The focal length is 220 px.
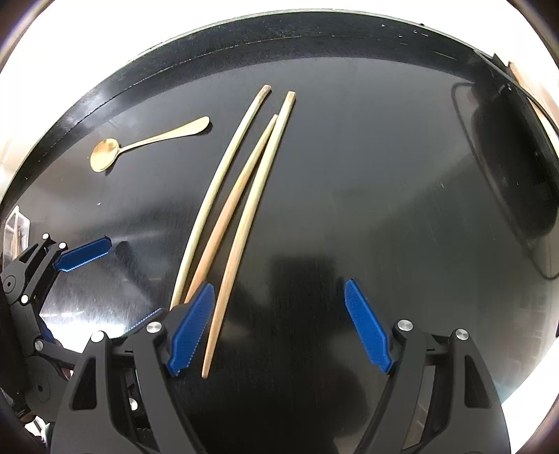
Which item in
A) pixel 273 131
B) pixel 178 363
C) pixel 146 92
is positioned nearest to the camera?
pixel 178 363

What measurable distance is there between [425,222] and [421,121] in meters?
0.102

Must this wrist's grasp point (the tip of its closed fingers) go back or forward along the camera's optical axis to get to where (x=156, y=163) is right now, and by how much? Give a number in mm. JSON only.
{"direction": "forward", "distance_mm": 25}

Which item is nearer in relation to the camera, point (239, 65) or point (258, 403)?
point (258, 403)

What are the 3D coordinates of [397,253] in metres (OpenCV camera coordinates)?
(0.078, 0.013, 0.125)

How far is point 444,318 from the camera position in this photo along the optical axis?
110 millimetres

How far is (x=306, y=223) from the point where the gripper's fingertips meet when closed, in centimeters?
4.6

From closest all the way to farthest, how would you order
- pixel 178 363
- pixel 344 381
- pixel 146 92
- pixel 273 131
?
pixel 178 363 → pixel 344 381 → pixel 273 131 → pixel 146 92

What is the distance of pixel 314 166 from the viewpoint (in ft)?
0.468

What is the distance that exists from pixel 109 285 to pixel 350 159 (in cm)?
21.7

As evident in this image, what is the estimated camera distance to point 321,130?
14.9cm

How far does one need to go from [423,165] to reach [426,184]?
0.018 meters

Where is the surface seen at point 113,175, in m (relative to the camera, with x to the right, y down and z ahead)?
(-0.160, -0.057, 0.159)

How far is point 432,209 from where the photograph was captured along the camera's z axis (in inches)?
5.08

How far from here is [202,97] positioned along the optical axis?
0.547ft

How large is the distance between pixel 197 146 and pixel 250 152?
0.149 feet

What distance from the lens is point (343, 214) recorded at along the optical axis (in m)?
0.134

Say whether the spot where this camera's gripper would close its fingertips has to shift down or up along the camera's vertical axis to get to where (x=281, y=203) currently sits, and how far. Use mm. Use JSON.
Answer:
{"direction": "up", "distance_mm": 56}

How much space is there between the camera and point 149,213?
144 millimetres

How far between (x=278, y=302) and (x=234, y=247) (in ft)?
0.145

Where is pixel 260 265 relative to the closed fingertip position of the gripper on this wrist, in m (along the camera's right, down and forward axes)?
(-0.012, -0.017, 0.003)

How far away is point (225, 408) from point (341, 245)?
14.1cm

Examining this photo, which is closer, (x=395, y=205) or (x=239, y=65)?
(x=395, y=205)

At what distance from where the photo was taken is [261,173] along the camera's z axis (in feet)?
0.466

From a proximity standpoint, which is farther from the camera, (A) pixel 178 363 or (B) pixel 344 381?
(B) pixel 344 381

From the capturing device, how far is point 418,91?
156mm

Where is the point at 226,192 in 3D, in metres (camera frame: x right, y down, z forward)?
(-0.036, -0.029, 0.146)
